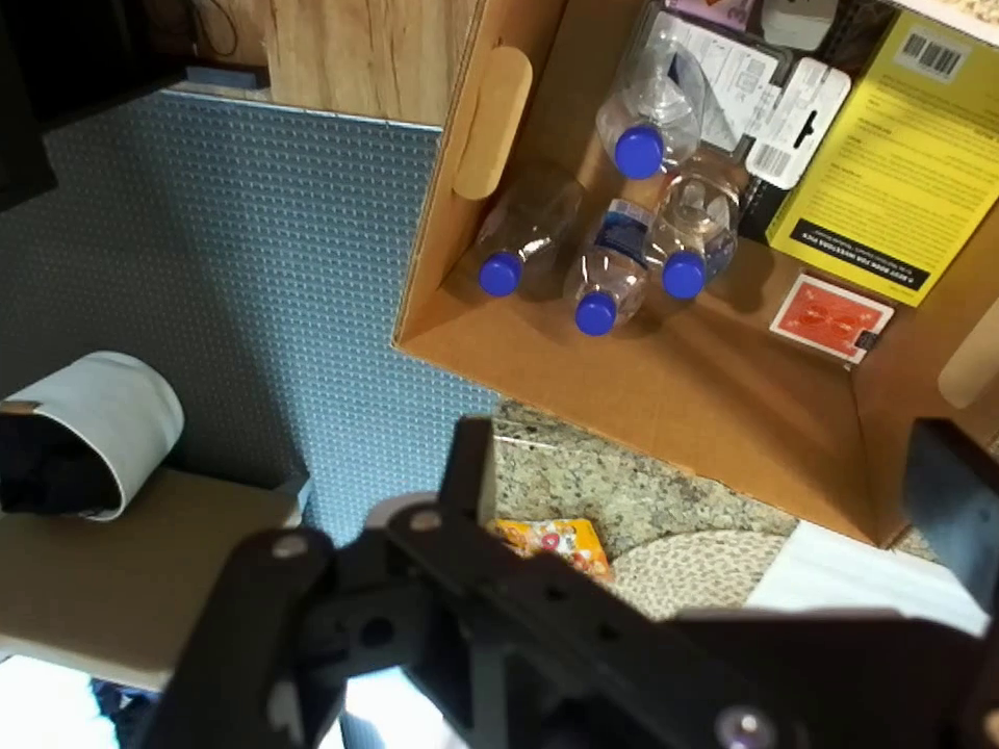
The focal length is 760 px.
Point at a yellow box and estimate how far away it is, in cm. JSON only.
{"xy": [921, 157], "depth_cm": 59.4}
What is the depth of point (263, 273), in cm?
189.4
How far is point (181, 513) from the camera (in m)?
2.148
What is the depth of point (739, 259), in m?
0.709
